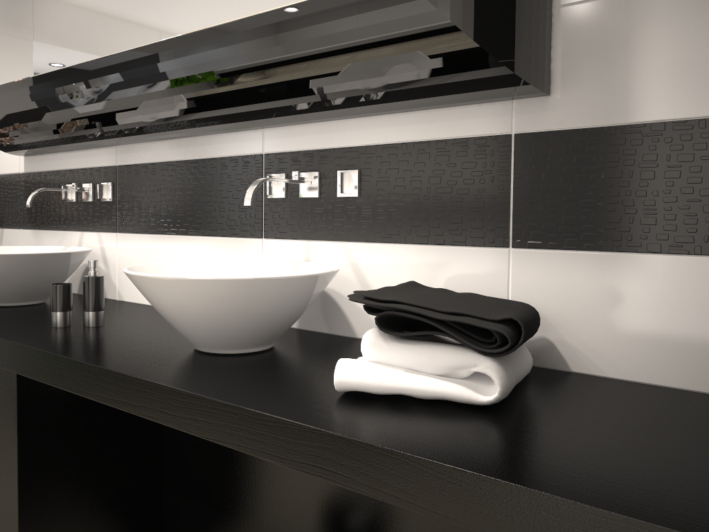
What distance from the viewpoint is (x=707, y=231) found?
4.07 feet

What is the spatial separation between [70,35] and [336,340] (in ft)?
4.89

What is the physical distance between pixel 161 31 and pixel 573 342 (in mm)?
1487

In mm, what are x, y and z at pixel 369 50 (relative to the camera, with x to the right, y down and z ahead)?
(35, -463, 1460)

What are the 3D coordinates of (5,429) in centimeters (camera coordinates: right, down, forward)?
(-98, 52, 173)

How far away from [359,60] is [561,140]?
514 mm

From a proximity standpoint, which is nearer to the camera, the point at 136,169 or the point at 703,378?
the point at 703,378

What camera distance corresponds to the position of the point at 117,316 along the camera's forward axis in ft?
6.97

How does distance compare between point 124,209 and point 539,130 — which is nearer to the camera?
point 539,130

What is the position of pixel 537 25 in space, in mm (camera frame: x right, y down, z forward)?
(408, -489, 1367)

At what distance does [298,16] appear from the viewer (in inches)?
61.3

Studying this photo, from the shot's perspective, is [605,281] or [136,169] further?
[136,169]

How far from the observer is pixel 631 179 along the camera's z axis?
1.32 m

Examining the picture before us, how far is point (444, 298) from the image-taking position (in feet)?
4.36

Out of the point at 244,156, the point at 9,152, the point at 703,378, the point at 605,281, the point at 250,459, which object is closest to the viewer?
the point at 703,378

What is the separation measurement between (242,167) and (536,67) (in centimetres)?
106

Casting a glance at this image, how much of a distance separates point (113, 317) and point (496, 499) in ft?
5.40

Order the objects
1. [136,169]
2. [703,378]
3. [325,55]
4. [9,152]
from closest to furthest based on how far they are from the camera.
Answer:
1. [703,378]
2. [325,55]
3. [136,169]
4. [9,152]

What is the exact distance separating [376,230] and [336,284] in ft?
0.71

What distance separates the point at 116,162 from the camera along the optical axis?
2.53 meters

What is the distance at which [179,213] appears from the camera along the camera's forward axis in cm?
228

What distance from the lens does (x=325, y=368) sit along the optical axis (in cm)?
143

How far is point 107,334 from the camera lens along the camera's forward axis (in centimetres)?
181
